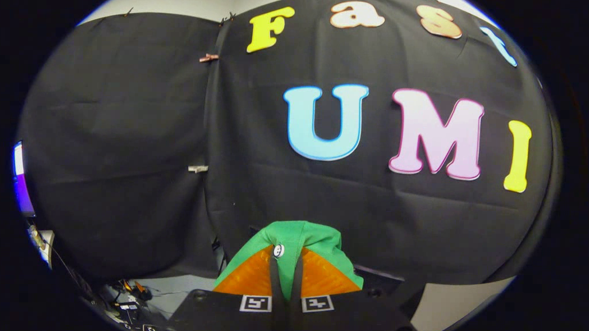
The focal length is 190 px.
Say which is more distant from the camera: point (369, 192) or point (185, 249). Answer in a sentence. That would be point (185, 249).
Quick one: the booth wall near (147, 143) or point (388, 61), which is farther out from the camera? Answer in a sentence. I think the booth wall near (147, 143).
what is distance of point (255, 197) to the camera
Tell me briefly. 87.5 cm.
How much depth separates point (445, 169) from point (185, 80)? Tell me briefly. Roughly 35.0 cm.
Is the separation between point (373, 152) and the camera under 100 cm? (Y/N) Y
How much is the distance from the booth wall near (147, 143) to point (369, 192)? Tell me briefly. Roughly 100.8 cm.
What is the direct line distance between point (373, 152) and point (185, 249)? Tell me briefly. Around 132.6 cm, point to point.
